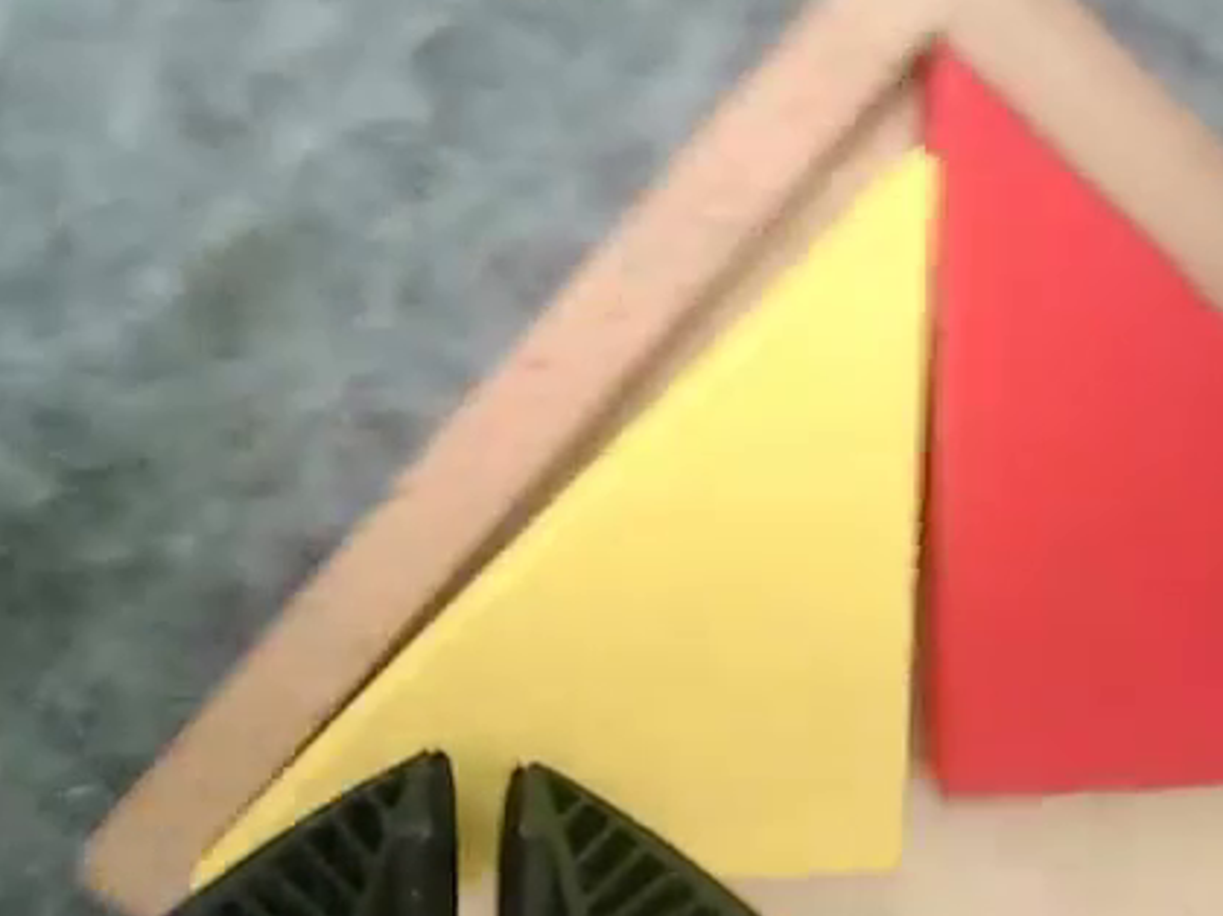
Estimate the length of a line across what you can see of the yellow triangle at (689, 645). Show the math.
True size ≈ 4.9 cm
Endpoints: (547, 506), (899, 850)
Size in pixels = √((899 − 547)² + (850 − 506)²) = 492 px
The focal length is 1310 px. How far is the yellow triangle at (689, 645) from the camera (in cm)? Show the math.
Distance from the camera = focal length × true size / size in pixels = 1310 × 4.9 / 492 = 13.0 cm
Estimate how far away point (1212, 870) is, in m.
0.141
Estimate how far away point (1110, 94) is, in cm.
12.5
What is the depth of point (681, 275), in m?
0.130
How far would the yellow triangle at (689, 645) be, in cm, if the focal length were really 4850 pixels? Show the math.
Distance from the camera = focal length × true size / size in pixels = 4850 × 4.9 / 492 = 48.3 cm
